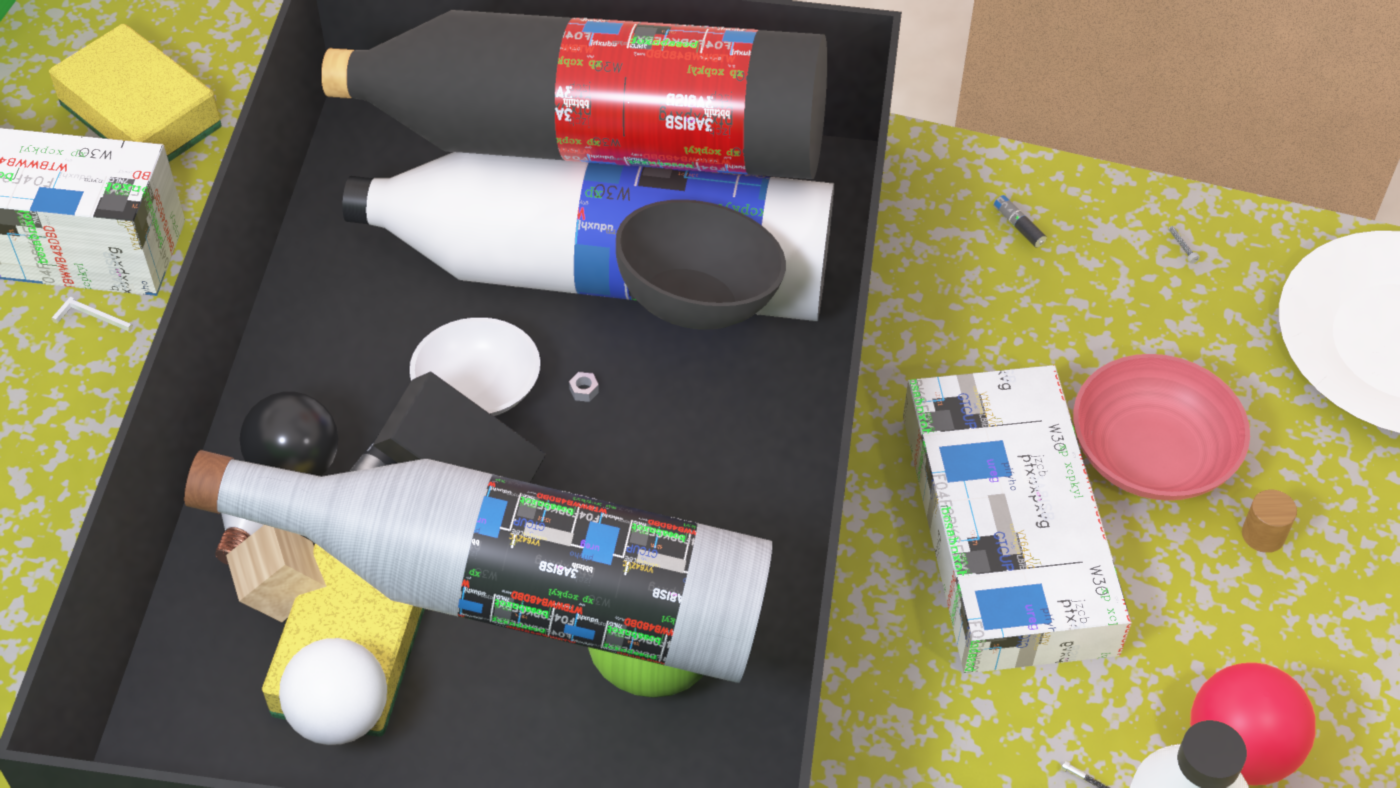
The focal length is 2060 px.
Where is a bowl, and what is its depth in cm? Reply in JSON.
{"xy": [1161, 426], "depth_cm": 128.7}
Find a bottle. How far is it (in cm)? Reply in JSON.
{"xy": [599, 91], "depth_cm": 123.5}
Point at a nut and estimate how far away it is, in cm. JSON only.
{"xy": [584, 380], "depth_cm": 130.0}
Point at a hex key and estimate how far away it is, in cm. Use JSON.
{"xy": [91, 312], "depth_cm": 133.3}
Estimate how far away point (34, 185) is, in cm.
130.4
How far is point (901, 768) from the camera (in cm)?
114.9
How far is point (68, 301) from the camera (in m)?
1.338
